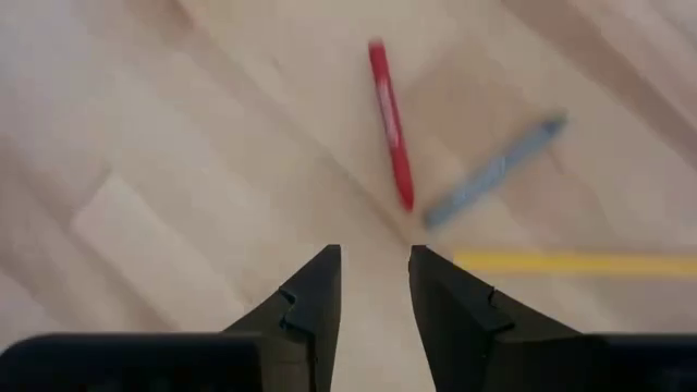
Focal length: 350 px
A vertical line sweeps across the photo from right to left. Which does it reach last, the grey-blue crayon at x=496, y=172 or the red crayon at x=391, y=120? the red crayon
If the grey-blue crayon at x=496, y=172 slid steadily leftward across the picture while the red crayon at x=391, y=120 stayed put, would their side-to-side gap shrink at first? yes
